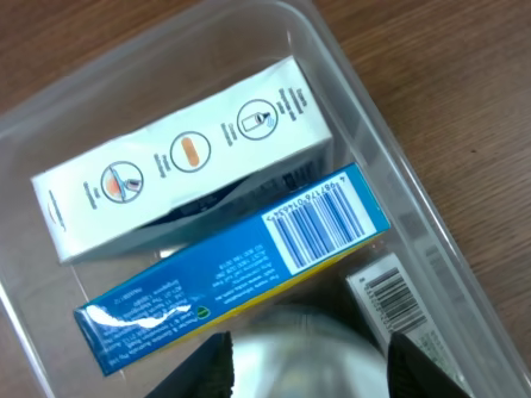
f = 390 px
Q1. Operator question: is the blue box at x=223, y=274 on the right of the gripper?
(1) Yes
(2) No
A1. 2

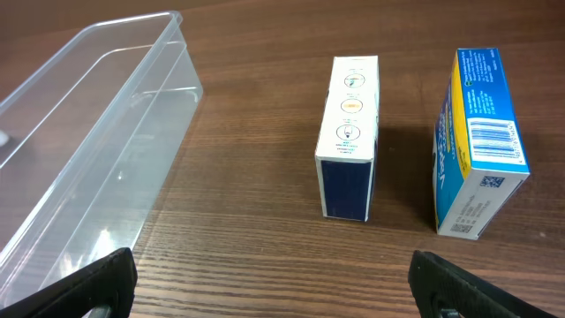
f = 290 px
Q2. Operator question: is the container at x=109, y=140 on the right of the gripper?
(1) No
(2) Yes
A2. 1

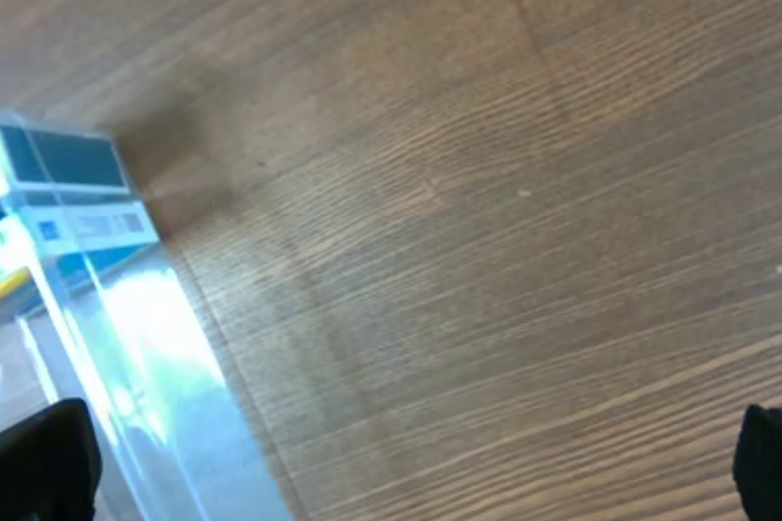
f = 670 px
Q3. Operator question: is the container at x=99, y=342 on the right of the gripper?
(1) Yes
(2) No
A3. 2

